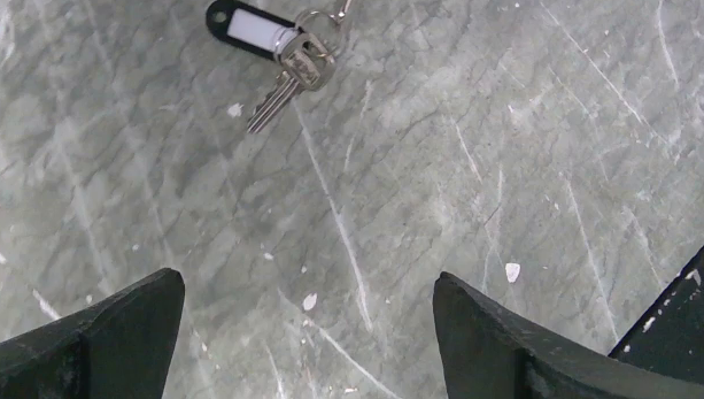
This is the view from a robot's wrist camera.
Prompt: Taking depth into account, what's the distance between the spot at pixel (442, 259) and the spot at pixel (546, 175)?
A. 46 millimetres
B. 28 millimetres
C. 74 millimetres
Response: C. 74 millimetres

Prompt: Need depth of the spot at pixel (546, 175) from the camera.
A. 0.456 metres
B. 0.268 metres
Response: B. 0.268 metres

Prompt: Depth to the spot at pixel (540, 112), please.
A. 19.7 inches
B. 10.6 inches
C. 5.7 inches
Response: B. 10.6 inches

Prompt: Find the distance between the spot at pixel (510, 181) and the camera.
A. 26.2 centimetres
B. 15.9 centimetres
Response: A. 26.2 centimetres

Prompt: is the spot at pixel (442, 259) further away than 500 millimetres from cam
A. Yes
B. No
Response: B. No

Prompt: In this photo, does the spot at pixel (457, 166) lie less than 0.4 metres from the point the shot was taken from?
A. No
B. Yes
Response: B. Yes

